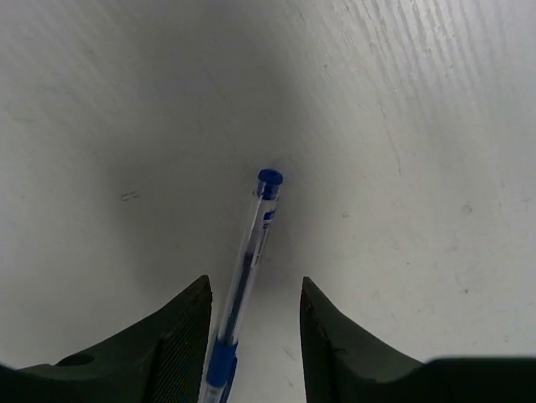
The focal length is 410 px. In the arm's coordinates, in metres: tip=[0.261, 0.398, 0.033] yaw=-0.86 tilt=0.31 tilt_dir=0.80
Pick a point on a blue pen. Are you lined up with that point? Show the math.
Blue pen: at (248, 255)
Where the gripper would land: (257, 263)
Gap right in the picture ≈ -0.004 m
Gap up in the picture ≈ 0.003 m
Picture right, in the arm's axes = (cos(yaw), sin(yaw)) = (cos(-0.86), sin(-0.86)) = (0.652, -0.758)
Picture up, in the arm's axes = (-sin(yaw), cos(yaw)) = (0.758, 0.652)
Move = gap right × picture right + gap up × picture up = -0.004 × (0.652, -0.758) + 0.003 × (0.758, 0.652) = (0.000, 0.005) m
Target = tip + move = (0.261, 0.398) + (0.000, 0.005) = (0.261, 0.403) m
Length of the move = √(0.000² + 0.005²) = 0.005 m
Lined up (within 0.02 m)? 0.005 < 0.02, so yes
